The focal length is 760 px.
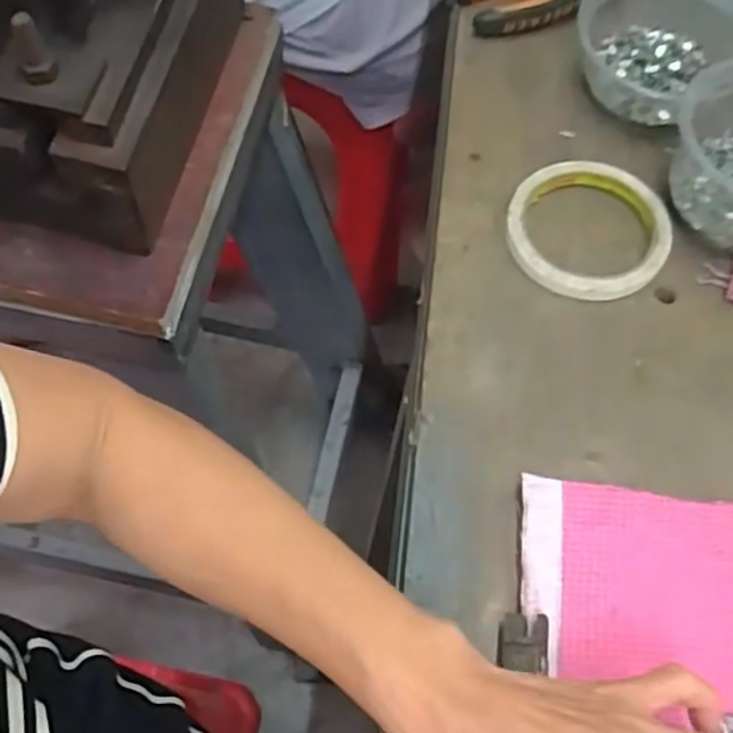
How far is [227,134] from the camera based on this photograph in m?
0.566

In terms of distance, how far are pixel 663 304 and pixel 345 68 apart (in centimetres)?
52.9

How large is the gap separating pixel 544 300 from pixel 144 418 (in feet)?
0.819

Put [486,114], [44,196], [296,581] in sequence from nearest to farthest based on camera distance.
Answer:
[296,581]
[44,196]
[486,114]

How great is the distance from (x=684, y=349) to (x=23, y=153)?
0.402m

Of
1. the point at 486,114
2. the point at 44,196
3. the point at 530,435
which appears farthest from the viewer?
the point at 486,114

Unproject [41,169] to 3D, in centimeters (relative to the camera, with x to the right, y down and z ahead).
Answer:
(-19.6, -11.6, 46.3)

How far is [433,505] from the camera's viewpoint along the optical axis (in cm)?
39.9

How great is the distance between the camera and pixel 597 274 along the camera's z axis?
47.8cm

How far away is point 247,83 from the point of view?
58.5 cm

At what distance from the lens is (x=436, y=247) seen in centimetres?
47.9

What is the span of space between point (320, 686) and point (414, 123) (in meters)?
0.828

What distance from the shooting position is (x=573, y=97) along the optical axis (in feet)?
1.804

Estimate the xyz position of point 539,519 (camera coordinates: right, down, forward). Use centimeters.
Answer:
(8.7, 7.9, 38.3)

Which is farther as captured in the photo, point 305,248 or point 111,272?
point 305,248

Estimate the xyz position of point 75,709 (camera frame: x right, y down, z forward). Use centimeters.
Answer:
(-19.2, 22.7, 46.0)

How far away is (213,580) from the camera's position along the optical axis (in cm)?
32.3

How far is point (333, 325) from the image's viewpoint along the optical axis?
985 millimetres

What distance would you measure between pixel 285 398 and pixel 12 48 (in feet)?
2.675

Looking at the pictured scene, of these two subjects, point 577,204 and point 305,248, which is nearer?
point 577,204

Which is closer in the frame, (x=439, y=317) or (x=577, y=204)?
(x=439, y=317)

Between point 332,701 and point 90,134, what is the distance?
30.86 inches

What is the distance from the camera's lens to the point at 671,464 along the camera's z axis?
0.420 m
